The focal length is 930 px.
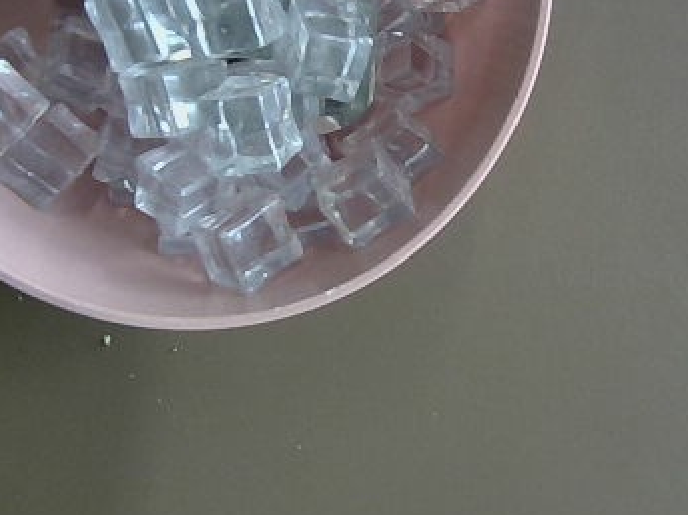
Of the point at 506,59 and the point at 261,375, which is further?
the point at 261,375

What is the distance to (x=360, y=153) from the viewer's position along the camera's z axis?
28.1 centimetres

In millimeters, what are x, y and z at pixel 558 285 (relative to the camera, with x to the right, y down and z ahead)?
(84, 11, 359)

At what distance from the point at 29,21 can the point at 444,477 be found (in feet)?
0.753

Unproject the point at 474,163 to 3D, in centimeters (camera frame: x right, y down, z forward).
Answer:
(3.8, -2.7, 26.4)

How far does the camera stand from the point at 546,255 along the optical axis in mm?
358

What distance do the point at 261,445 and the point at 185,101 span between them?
0.158 metres

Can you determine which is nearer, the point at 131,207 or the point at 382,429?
the point at 131,207

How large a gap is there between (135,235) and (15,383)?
96 millimetres

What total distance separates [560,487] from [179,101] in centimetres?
21.9

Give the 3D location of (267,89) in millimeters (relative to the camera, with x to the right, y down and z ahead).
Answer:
(-21, -47, 259)

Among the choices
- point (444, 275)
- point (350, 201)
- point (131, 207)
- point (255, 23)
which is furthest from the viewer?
point (444, 275)

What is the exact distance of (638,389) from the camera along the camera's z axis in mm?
366

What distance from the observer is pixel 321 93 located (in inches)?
10.42

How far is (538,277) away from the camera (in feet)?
1.178

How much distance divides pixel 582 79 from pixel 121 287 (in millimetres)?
187

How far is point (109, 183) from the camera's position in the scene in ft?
1.008

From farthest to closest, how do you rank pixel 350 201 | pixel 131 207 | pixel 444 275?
1. pixel 444 275
2. pixel 131 207
3. pixel 350 201

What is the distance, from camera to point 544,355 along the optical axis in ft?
1.193

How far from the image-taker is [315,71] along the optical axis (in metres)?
0.261

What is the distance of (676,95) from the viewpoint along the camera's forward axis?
348mm

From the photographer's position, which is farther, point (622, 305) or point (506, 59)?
point (622, 305)

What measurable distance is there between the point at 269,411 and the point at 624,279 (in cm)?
14.8
